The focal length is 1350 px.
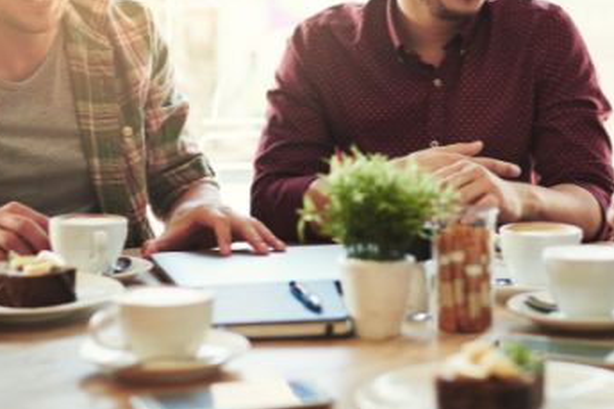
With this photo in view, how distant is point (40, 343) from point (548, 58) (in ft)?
4.12

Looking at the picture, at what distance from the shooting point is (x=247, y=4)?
9.55 ft

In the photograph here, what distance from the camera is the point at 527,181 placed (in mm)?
2421

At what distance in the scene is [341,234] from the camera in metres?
1.49

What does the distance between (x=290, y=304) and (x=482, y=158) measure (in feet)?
2.70

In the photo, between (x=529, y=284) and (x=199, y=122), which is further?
(x=199, y=122)

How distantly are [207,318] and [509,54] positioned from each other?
1254 mm

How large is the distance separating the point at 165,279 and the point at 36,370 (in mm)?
462

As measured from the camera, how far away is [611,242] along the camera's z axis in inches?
91.2

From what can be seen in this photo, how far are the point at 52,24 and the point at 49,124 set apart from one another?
169 mm

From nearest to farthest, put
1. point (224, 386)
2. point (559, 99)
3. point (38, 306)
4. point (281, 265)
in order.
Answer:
point (224, 386) → point (38, 306) → point (281, 265) → point (559, 99)

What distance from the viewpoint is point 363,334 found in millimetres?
1489

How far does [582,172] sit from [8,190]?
978 millimetres

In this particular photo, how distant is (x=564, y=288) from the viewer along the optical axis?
1.47 meters

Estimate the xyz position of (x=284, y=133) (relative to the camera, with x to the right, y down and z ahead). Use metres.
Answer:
(-0.04, -0.13, 2.43)

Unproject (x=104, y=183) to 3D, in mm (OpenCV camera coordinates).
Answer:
(-342, -37, 2337)

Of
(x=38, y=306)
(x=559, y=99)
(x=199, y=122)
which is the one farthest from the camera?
(x=199, y=122)

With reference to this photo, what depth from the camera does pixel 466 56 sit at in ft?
8.01

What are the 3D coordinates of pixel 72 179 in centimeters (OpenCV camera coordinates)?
(-40, -4, 234)

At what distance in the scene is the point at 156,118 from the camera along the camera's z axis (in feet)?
7.97

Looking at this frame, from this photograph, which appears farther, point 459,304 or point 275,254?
point 275,254

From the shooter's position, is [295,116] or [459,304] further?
[295,116]

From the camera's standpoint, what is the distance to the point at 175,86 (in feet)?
8.21
